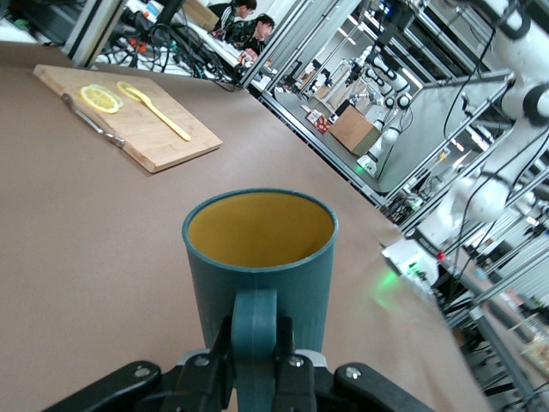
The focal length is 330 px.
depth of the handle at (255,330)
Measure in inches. 4.8 inches.
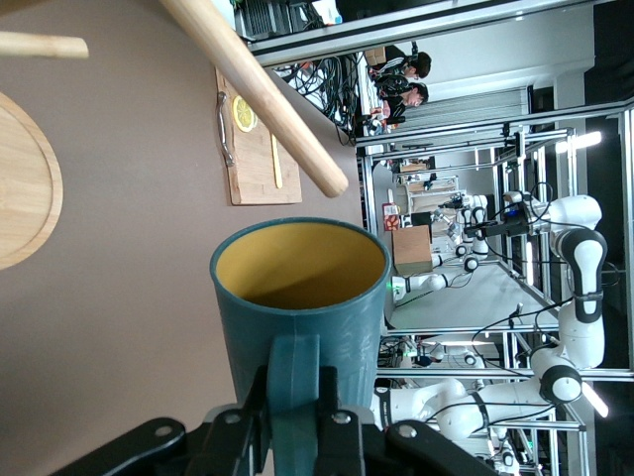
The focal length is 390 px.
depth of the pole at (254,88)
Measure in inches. 4.2 inches.
